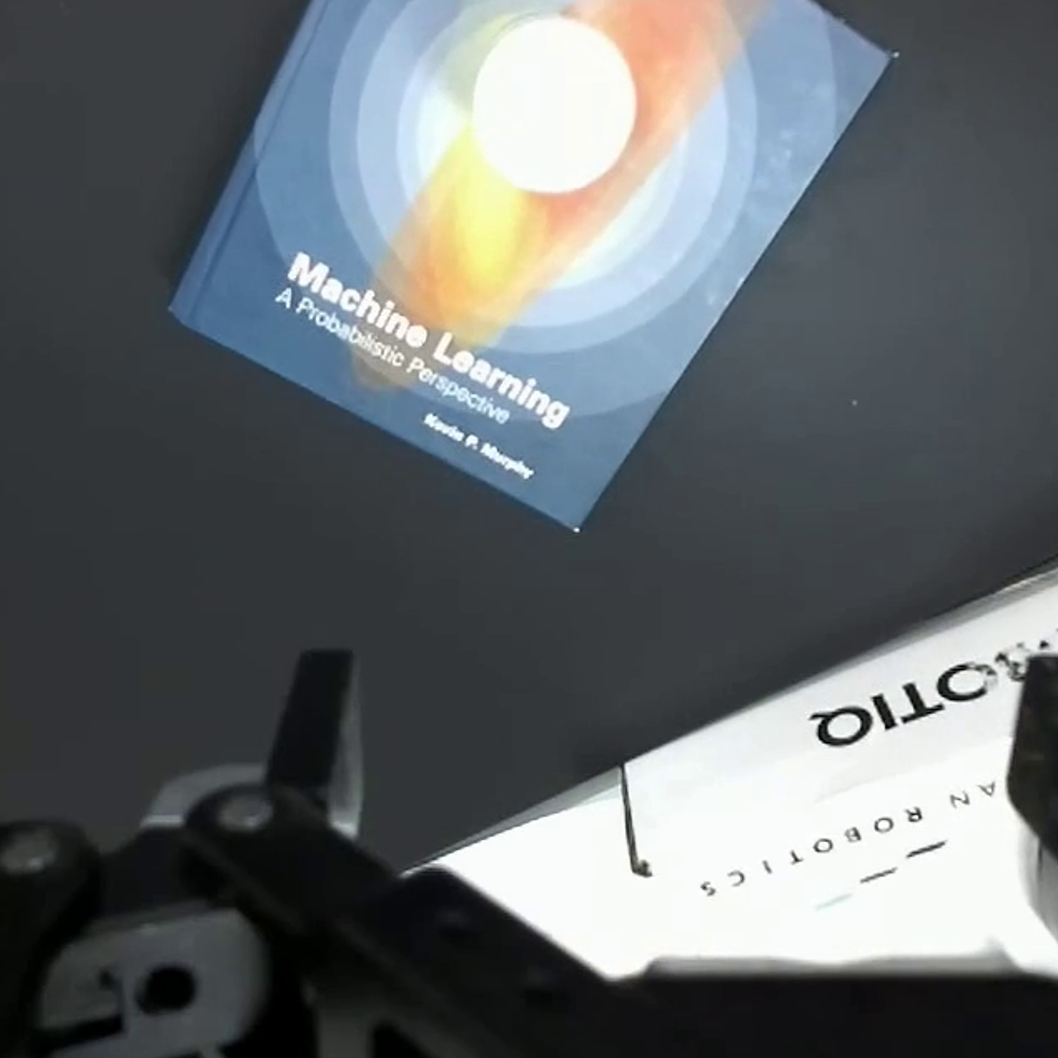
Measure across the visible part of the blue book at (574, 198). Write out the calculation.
Actual size ≈ 20.6 cm
Edge pixels: (291, 49), (739, 285)
Apparent size = √((739 - 291)² + (285 - 49)²) = 506 px
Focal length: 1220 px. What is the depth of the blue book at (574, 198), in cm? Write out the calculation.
Depth = focal length × actual size / apparent size = 1220 × 20.6 / 506 = 49.7 cm
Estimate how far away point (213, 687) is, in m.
0.67
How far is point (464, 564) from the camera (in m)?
0.63
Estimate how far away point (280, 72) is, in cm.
48.3
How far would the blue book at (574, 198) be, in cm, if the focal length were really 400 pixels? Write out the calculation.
Depth = focal length × actual size / apparent size = 400 × 20.6 / 506 = 16.3 cm
